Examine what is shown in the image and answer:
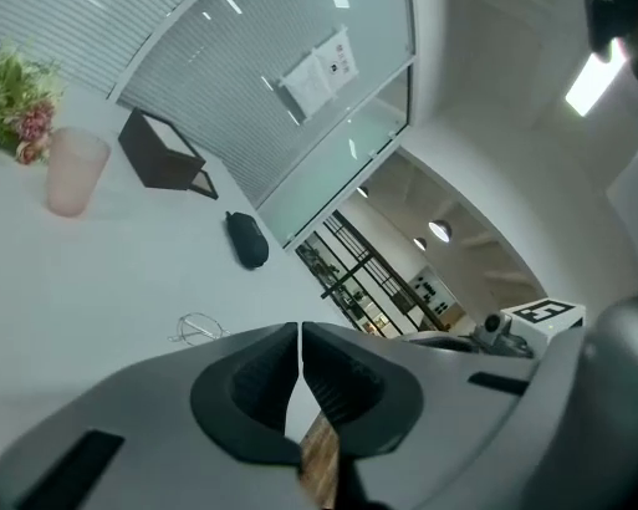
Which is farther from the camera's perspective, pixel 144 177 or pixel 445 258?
pixel 445 258

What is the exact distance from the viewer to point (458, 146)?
1900 mm

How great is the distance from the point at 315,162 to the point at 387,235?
10.639 ft

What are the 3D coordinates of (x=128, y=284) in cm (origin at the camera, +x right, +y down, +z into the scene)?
(-22.5, 4.3, 16.1)

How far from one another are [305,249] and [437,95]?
2776 millimetres

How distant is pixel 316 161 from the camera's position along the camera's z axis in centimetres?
151.2

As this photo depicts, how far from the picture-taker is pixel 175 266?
24.1 centimetres

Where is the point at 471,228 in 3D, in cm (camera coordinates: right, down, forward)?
(324.1, -48.0, 343.0)

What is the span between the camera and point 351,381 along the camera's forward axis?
0.074m

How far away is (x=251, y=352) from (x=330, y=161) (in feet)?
5.989

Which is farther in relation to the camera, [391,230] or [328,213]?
[391,230]

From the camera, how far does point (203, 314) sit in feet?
0.763

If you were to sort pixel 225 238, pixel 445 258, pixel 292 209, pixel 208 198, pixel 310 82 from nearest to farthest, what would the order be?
1. pixel 225 238
2. pixel 208 198
3. pixel 310 82
4. pixel 292 209
5. pixel 445 258

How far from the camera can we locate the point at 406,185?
3.751 m

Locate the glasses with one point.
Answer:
[198, 330]

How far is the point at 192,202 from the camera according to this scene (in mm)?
382

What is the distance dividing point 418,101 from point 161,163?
7.782ft

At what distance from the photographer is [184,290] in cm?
23.0
